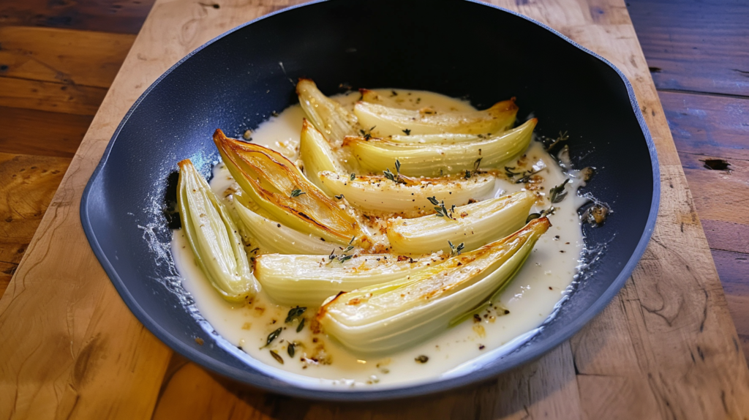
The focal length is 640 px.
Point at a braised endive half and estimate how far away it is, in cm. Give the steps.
Position in the image: (427, 295)
Endpoints: (333, 336), (548, 226)
Span in the image = sqrt((548 - 333)**2 + (336 - 226)**2) = 242 px
Actual span ~ 12.3 cm
Depth = focal length * actual span / span in the image = 640 * 12.3 / 242 = 32.5 cm
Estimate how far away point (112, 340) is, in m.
0.34
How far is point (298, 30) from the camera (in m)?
0.47
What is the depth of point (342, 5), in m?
0.47
